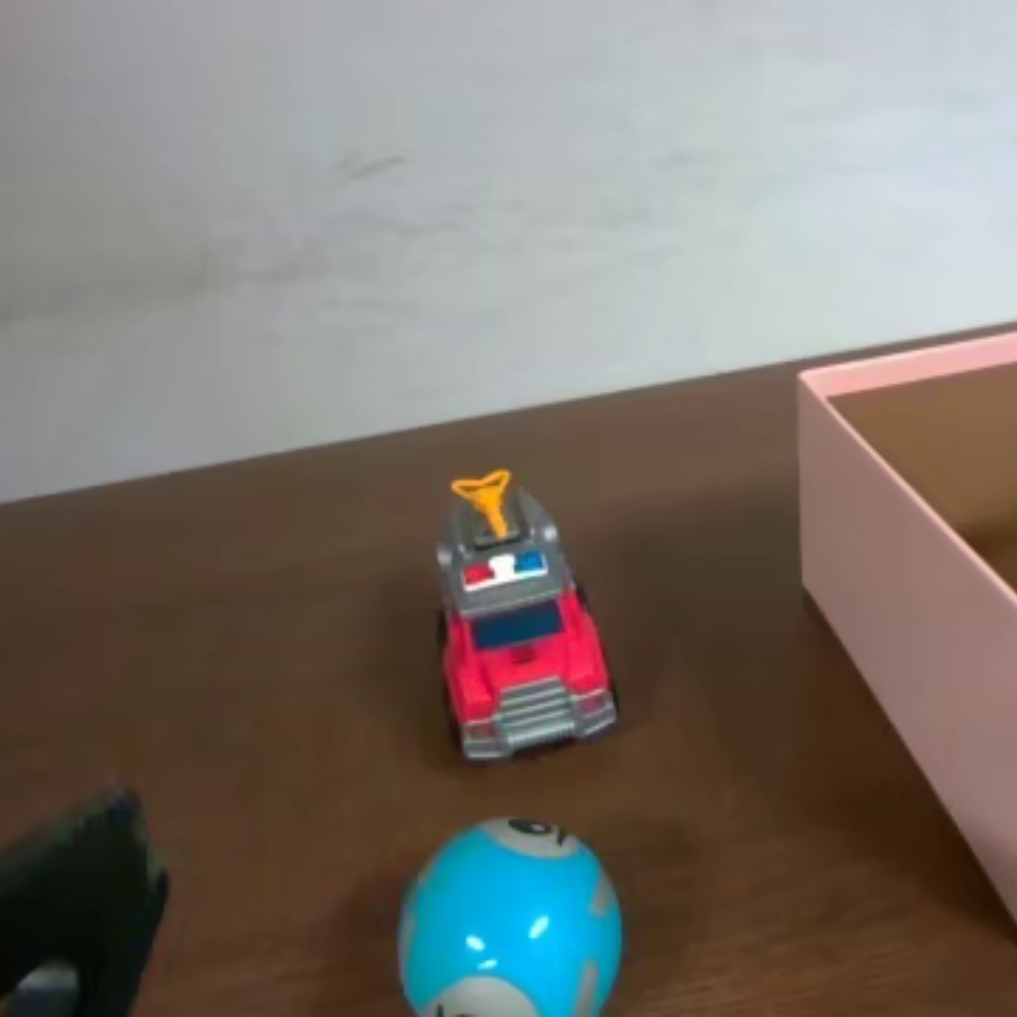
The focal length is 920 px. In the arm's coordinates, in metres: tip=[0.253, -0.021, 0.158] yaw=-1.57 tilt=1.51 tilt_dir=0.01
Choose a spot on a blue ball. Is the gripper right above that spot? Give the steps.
Blue ball: pixel (515, 922)
Where the gripper would land: below the picture
Error right in the picture ≈ -0.036 m
Error up in the picture ≈ 0.080 m
Picture right, in the arm's axes = (cos(yaw), sin(yaw)) = (cos(-1.57), sin(-1.57)) = (0.001, -1.000)
Picture up, in the arm's axes = (-sin(yaw), cos(yaw)) = (1.000, 0.001)
Move = error right × picture right + error up × picture up = -0.036 × (0.001, -1.000) + 0.080 × (1.000, 0.001) = (0.080, 0.036) m
Target = tip + move = (0.253, -0.021) + (0.080, 0.036) = (0.333, 0.015) m
Length of the move = √(0.080² + 0.036²) = 0.088 m
Lined up (within 0.02 m)? 0.088 ≥ 0.02, so no
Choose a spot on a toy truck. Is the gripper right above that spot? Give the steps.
Toy truck: pixel (532, 696)
Where the gripper would land: below the picture
Error right in the picture ≈ -0.041 m
Error up in the picture ≈ 0.186 m
Picture right, in the arm's axes = (cos(yaw), sin(yaw)) = (cos(-1.57), sin(-1.57)) = (0.001, -1.000)
Picture up, in the arm's axes = (-sin(yaw), cos(yaw)) = (1.000, 0.001)
Move = error right × picture right + error up × picture up = -0.041 × (0.001, -1.000) + 0.186 × (1.000, 0.001) = (0.186, 0.041) m
Target = tip + move = (0.253, -0.021) + (0.186, 0.041) = (0.439, 0.020) m
Length of the move = √(0.186² + 0.041²) = 0.190 m
Lined up (within 0.02 m)? 0.190 ≥ 0.02, so no
